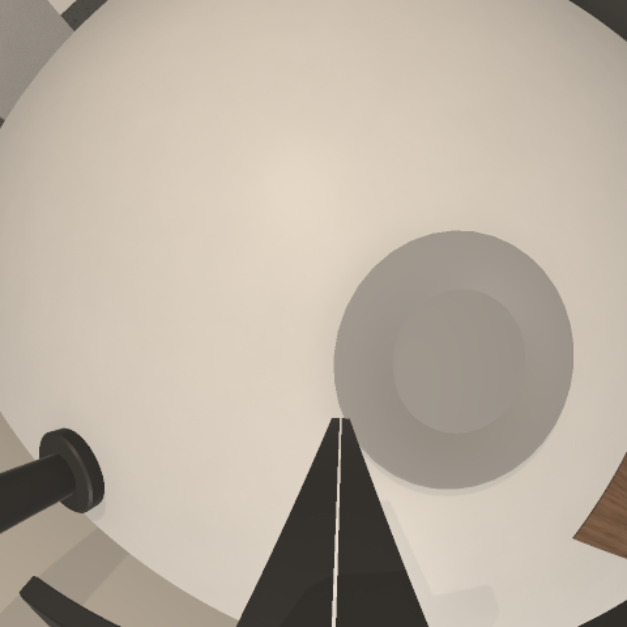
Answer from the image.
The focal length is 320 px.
**Report fingertip-to-plate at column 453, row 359 range.**
Approx. 5.1 inches.

**Want to know: the spot at column 406, row 127 or the spot at column 587, row 489, nearer the gripper tips?**
The spot at column 406, row 127.

**How far does the arm still need to advance before the fingertips are even with the spot at column 209, row 564?**
Approx. 2.4 inches.

**Before grasping the spot at column 209, row 564, what lateral and vertical alignment move is needed?**
Left 4.9 inches, down 8.0 inches.

